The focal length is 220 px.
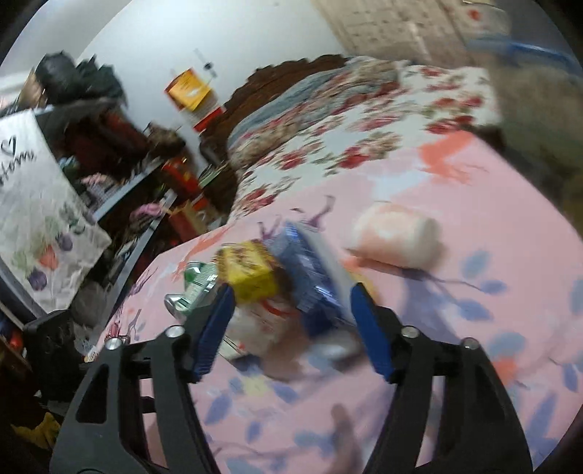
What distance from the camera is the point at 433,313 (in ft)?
0.53

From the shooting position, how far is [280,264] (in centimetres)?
20.2

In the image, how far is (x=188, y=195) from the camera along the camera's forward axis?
1992 millimetres

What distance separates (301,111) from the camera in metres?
1.44

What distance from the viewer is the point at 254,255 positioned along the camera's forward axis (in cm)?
22.1

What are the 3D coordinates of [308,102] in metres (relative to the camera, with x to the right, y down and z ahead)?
(0.137, -1.022, 1.523)

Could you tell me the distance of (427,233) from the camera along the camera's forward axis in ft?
0.57

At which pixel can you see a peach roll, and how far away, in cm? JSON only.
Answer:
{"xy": [397, 237], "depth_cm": 19.2}

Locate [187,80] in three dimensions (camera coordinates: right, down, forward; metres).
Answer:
(-1.059, -1.579, 1.730)

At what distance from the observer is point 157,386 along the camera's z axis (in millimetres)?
48

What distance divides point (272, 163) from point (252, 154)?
299 mm

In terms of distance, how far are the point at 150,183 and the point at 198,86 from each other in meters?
1.09

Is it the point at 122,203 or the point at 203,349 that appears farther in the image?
the point at 122,203

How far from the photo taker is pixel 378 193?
0.34 metres

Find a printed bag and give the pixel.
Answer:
(33, 219)

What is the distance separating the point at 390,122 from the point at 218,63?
198.3 centimetres

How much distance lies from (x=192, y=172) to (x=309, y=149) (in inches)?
65.24

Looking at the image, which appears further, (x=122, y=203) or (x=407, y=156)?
(x=122, y=203)

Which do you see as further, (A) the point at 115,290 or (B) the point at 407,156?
(A) the point at 115,290

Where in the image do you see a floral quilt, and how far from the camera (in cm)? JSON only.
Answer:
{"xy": [346, 120], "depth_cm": 102.7}

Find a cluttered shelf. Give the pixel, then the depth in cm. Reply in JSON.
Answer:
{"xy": [109, 146], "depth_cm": 125.8}
